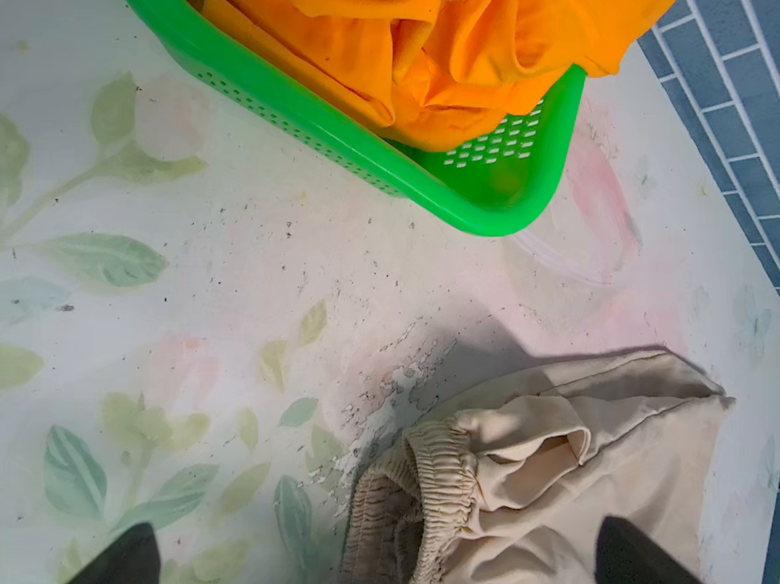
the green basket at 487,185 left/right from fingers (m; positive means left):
-0.075
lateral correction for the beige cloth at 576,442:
right
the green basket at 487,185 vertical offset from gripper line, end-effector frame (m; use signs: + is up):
+0.009
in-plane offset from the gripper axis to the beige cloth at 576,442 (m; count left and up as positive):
-0.158, -0.173
